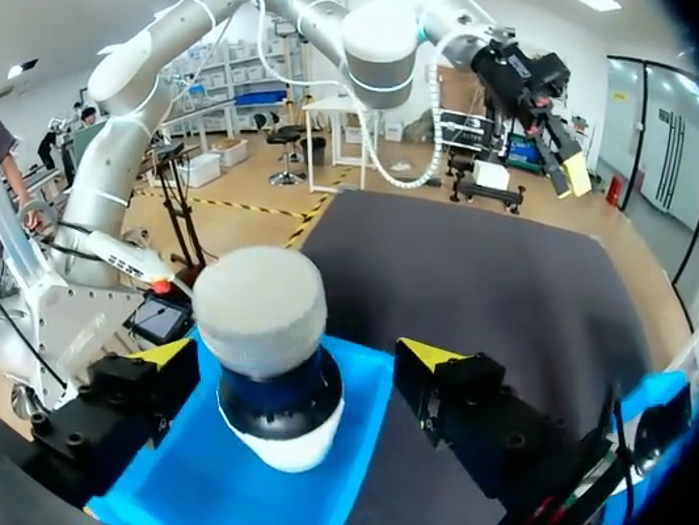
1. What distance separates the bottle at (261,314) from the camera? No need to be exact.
7 cm
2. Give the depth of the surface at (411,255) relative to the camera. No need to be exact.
42 cm
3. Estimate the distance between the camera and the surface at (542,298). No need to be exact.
35 cm
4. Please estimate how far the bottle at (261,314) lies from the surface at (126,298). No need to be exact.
44 cm
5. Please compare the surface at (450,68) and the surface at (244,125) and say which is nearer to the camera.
The surface at (450,68)
